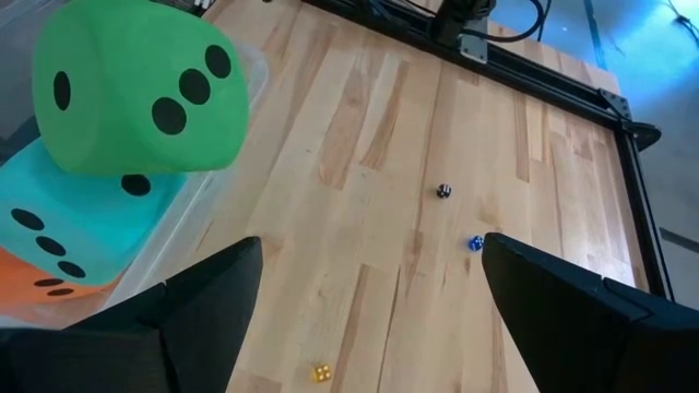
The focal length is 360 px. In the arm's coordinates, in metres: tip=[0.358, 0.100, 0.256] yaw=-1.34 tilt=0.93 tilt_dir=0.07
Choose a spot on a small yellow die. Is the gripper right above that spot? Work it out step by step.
Small yellow die: at (321, 371)
Where the gripper would land: (298, 362)
Gap right in the picture ≈ 0.022 m
Gap up in the picture ≈ -0.007 m
Picture right, in the arm's axes = (cos(yaw), sin(yaw)) = (cos(-1.34), sin(-1.34)) = (0.229, -0.973)
Picture up, in the arm's axes = (-sin(yaw), cos(yaw)) = (0.973, 0.229)
Move = gap right × picture right + gap up × picture up = 0.022 × (0.229, -0.973) + (-0.007) × (0.973, 0.229) = (-0.002, -0.023) m
Target = tip + move = (0.358, 0.100) + (-0.002, -0.023) = (0.356, 0.077) m
Distance to move = √((-0.002)² + (-0.023)²) = 0.023 m
Lined up (within 0.02 m)? 0.023 ≥ 0.02, so no
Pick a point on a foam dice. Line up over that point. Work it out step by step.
Foam dice: at (139, 87)
Where the gripper would land: (298, 362)
Gap right in the picture ≈ -0.095 m
Gap up in the picture ≈ 0.073 m
Picture right, in the arm's axes = (cos(yaw), sin(yaw)) = (cos(-1.34), sin(-1.34)) = (0.229, -0.973)
Picture up, in the arm's axes = (-sin(yaw), cos(yaw)) = (0.973, 0.229)
Move = gap right × picture right + gap up × picture up = -0.095 × (0.229, -0.973) + 0.073 × (0.973, 0.229) = (0.049, 0.109) m
Target = tip + move = (0.358, 0.100) + (0.049, 0.109) = (0.407, 0.209) m
Distance to move = √(0.049² + 0.109²) = 0.120 m
Already lined up (within 0.02 m)? 0.120 ≥ 0.02, so no
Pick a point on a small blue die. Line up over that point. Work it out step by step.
Small blue die: at (472, 247)
Where the gripper would land: (298, 362)
Gap right in the picture ≈ 0.206 m
Gap up in the picture ≈ 0.137 m
Picture right, in the arm's axes = (cos(yaw), sin(yaw)) = (cos(-1.34), sin(-1.34)) = (0.229, -0.973)
Picture up, in the arm's axes = (-sin(yaw), cos(yaw)) = (0.973, 0.229)
Move = gap right × picture right + gap up × picture up = 0.206 × (0.229, -0.973) + 0.137 × (0.973, 0.229) = (0.180, -0.169) m
Target = tip + move = (0.358, 0.100) + (0.180, -0.169) = (0.538, -0.069) m
Distance to move = √(0.180² + (-0.169)²) = 0.247 m
Already lined up (within 0.02 m)? 0.247 ≥ 0.02, so no
